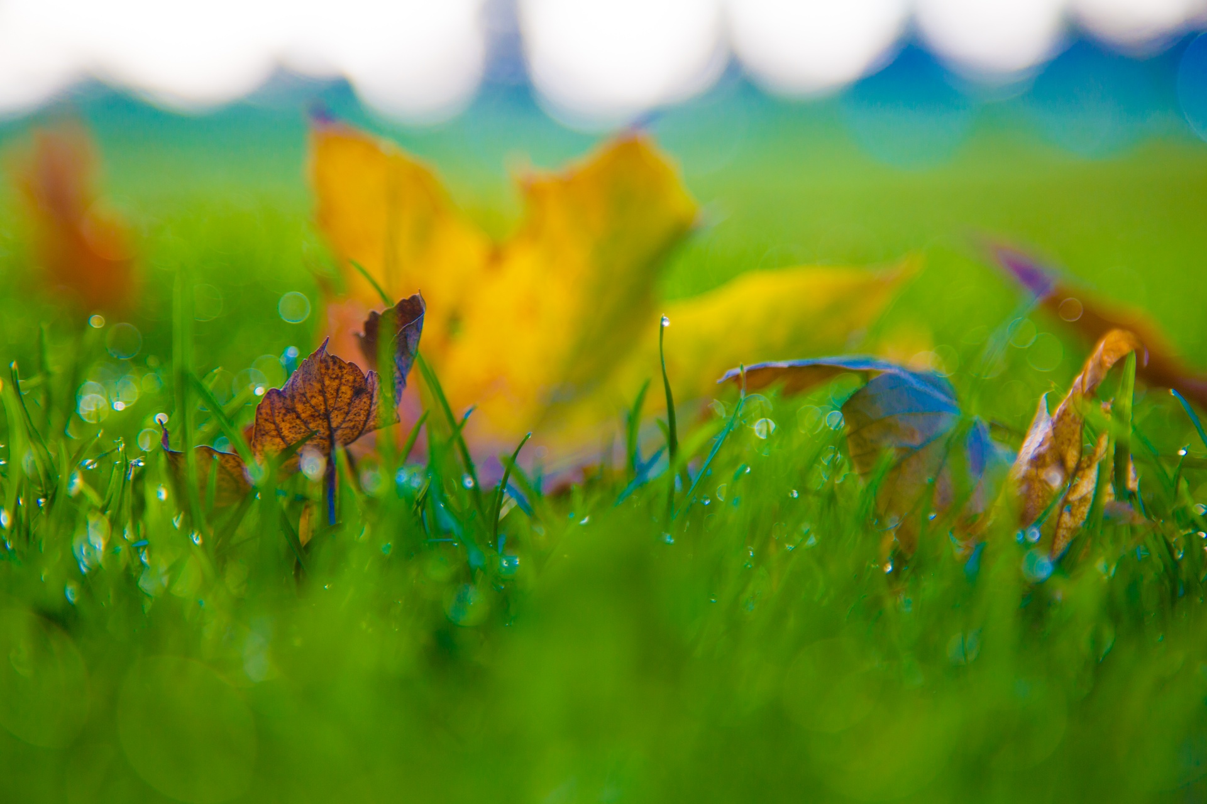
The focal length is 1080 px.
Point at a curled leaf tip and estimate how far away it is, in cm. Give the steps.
Position in the image: (1063, 435)
Edge pixels: (1020, 524), (1116, 329)
Size in the image = √((1116 - 1020)² + (524 - 329)²) = 217 px
Real size ≈ 3.7 cm
Depth = focal length · real size / size in the image = 1080 · 3.7 / 217 = 18.4 cm
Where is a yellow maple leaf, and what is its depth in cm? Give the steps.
Position in the image: (562, 287)
Edge pixels: (321, 229), (847, 345)
Size in the image = √((847 - 321)² + (345 - 229)²) = 539 px
Real size ≈ 10.0 cm
Depth = focal length · real size / size in the image = 1080 · 10.0 / 539 = 20.0 cm
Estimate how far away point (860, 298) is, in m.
0.207
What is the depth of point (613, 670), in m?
0.126
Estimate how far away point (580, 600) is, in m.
0.121
